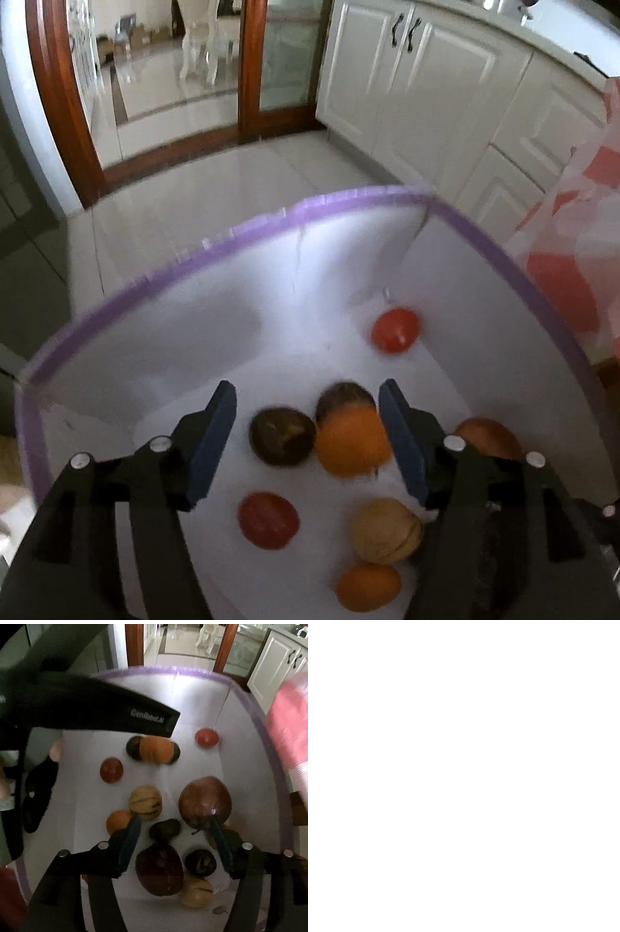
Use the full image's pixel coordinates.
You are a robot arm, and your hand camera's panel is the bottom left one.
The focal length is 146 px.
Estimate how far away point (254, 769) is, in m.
0.156
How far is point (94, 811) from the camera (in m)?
0.197
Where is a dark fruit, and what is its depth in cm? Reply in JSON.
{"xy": [165, 829], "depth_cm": 17.2}
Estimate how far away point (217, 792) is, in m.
0.160
